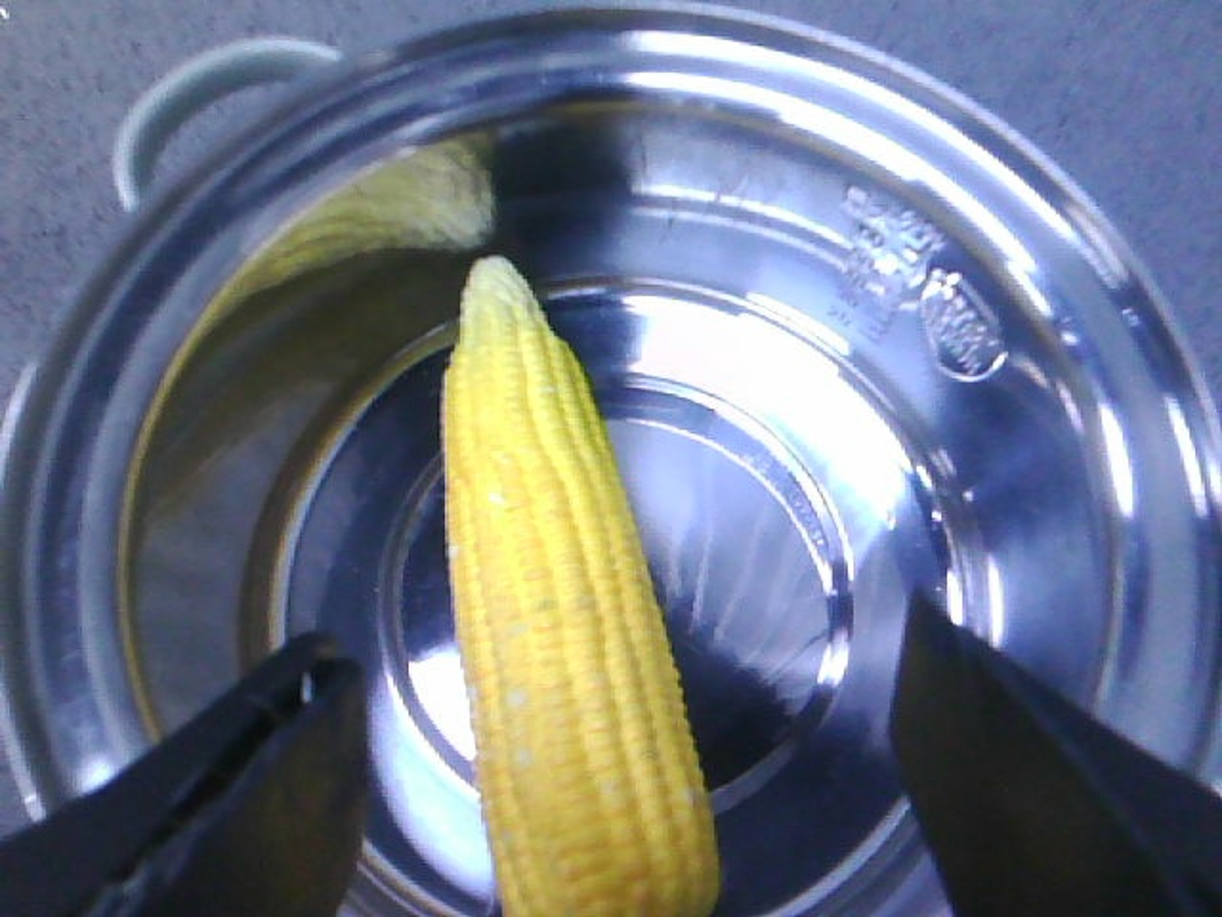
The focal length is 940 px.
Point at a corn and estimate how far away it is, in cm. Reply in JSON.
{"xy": [587, 768], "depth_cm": 19.8}
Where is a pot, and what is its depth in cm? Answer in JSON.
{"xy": [888, 371], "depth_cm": 25.9}
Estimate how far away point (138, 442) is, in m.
0.196
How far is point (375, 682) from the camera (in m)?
0.250
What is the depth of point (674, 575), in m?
0.271
